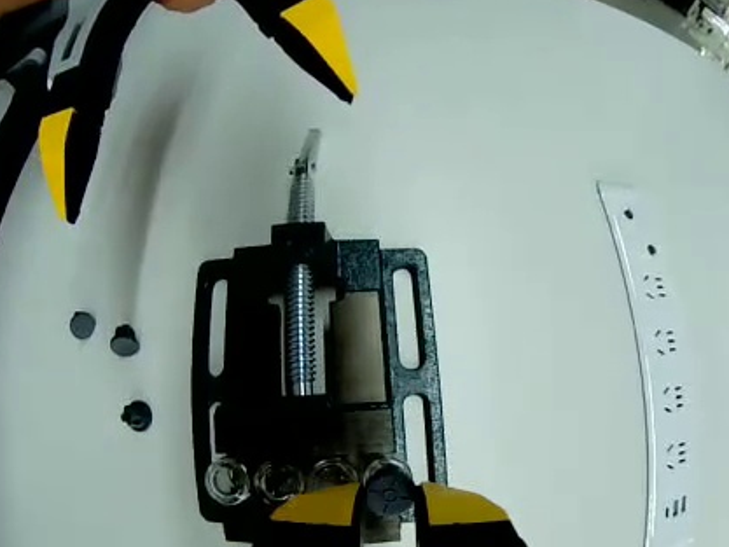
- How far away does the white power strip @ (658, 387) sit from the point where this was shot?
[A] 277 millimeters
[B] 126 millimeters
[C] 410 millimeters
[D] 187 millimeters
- [D] 187 millimeters
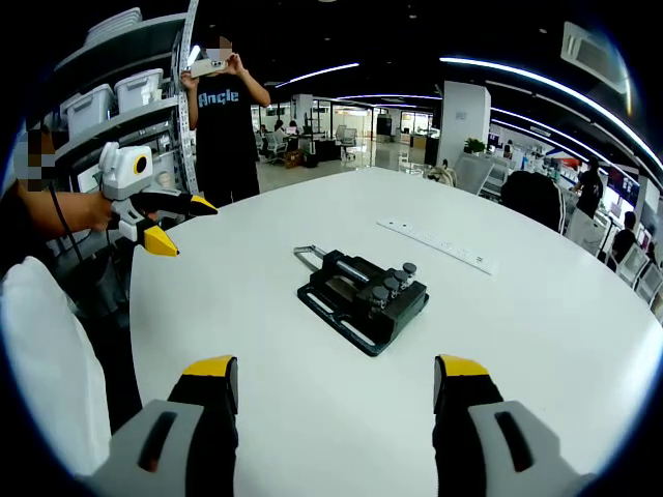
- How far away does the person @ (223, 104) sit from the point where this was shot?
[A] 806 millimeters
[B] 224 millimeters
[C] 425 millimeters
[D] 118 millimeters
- [A] 806 millimeters
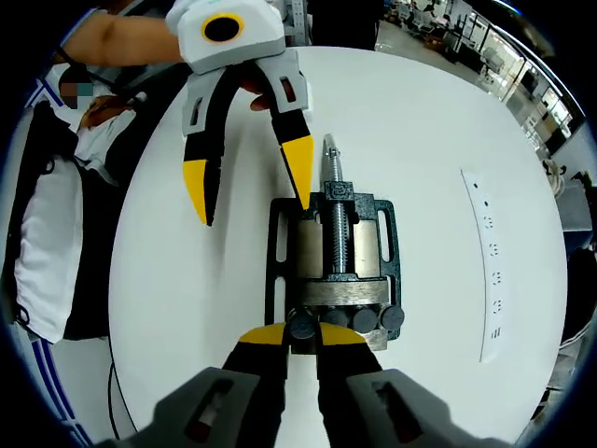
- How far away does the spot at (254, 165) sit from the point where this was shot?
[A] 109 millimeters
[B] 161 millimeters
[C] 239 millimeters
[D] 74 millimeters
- [C] 239 millimeters
